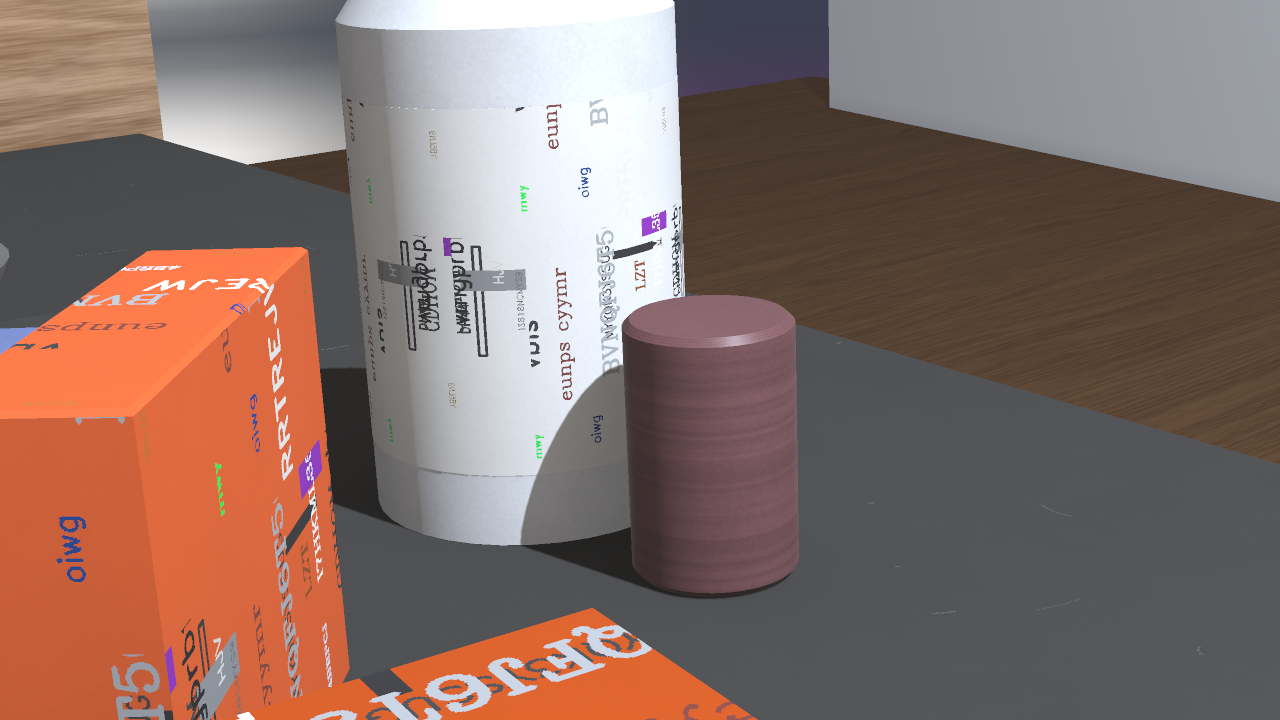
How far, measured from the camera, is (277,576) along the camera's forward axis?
0.258m

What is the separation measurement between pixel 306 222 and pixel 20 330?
0.357 m

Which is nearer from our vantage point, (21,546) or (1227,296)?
(21,546)

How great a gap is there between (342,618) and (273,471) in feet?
0.157

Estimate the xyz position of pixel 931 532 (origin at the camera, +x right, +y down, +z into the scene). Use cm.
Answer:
(5.8, 3.5, 34.9)

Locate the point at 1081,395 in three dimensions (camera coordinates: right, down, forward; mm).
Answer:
(722, 58, 2846)

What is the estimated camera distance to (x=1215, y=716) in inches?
10.80

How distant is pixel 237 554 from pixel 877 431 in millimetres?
202

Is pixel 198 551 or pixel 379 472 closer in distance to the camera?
pixel 198 551

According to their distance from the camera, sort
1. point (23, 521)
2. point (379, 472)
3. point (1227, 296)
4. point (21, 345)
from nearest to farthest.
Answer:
1. point (23, 521)
2. point (21, 345)
3. point (379, 472)
4. point (1227, 296)

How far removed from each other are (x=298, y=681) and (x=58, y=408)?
0.264 feet

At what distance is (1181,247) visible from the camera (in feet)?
12.350

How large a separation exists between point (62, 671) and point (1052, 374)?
2.852 metres

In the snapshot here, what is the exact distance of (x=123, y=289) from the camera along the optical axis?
0.256m

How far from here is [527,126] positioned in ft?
1.071

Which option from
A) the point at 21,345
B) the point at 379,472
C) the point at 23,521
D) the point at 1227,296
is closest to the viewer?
the point at 23,521

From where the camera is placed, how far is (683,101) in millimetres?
6025

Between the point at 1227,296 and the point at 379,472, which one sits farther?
the point at 1227,296

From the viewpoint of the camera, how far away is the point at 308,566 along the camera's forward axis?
27.5 centimetres

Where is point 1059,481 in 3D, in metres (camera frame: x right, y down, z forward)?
(0.090, 0.026, 0.373)

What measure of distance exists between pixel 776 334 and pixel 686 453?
2.7 centimetres

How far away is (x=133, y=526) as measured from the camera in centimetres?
20.5

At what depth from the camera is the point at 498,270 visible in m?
0.334
